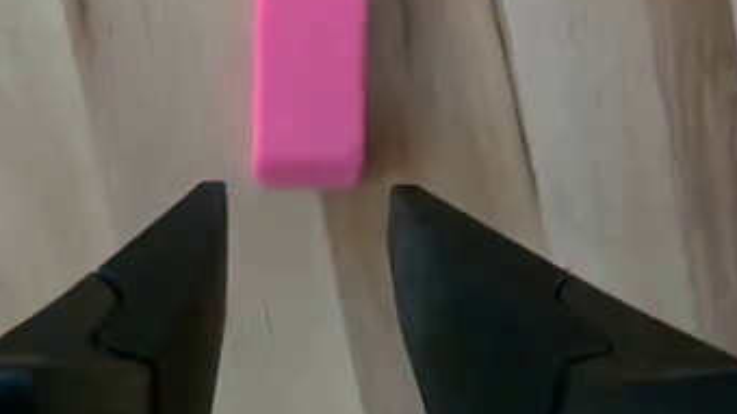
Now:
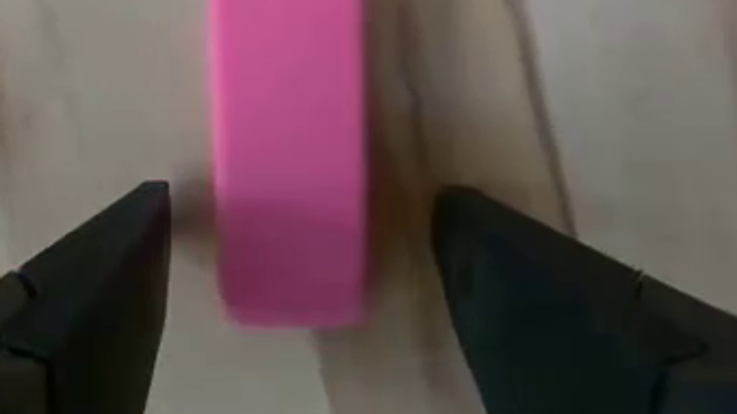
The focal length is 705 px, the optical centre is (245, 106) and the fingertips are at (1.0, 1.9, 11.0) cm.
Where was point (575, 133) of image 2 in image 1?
[528, 51]
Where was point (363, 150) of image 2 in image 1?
[365, 52]
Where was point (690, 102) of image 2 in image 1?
[615, 31]
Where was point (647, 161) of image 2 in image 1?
[581, 74]
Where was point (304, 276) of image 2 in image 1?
[316, 137]
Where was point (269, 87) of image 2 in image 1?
[298, 2]
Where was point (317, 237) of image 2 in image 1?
[326, 113]
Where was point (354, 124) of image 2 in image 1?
[359, 38]
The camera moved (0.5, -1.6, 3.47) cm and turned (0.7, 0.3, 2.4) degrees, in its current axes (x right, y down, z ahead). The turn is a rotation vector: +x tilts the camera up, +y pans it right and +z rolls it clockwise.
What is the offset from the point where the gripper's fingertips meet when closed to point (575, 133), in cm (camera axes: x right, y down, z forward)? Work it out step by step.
In image 1: (528, 51)
Lens distortion: small
Without the rotation = (528, 51) rotated by (-0.7, -0.3, -2.4) degrees = (521, 48)
Parallax in y = 48 - 133 = -85 px
Pixels from centre = 48 - 106 = -58 px
Depth = (focal length * move down - pixels from centre * move ahead) / parallax = (705 * (-1.6) - (-58) * 3.47) / (-85) = (-1128 - (-201.26)) / (-85) = -926.74 / (-85) = 10.9 cm
Right of the camera = (x - centre x) * depth / focal length = (575 - 245) * 10.9 / 705 = 5.1 cm
Down from the camera = (y - centre y) * depth / focal length = (133 - 106) * 10.9 / 705 = 0.4 cm
From the fingertips = (right, down, depth) - fingertips = (5.1, 0.4, 10.9) - (1.0, 1.9, 11.0) = (4.1, -1.5, -0.1) cm
Would closing now pinch that exact spot? maybe
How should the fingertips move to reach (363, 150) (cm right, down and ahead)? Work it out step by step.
In image 1: (365, 52)
Lens distortion: small
Without the rotation = (365, 52) rotated by (-0.7, -0.3, -2.4) degrees = (359, 56)
Parallax in y = 56 - 150 = -94 px
Pixels from centre = 56 - 106 = -50 px
Depth = (focal length * move down - pixels from centre * move ahead) / parallax = (705 * (-1.6) - (-50) * 3.47) / (-94) = (-1128 - (-173.5)) / (-94) = -954.5 / (-94) = 10.2 cm
Right of the camera = (x - centre x) * depth / focal length = (363 - 245) * 10.2 / 705 = 1.7 cm
Down from the camera = (y - centre y) * depth / focal length = (150 - 106) * 10.2 / 705 = 0.6 cm
From the fingertips = (right, down, depth) - fingertips = (1.7, 0.6, 10.2) - (1.0, 1.9, 11.0) = (0.7, -1.3, -0.8) cm
Would closing now pinch that exact spot? maybe
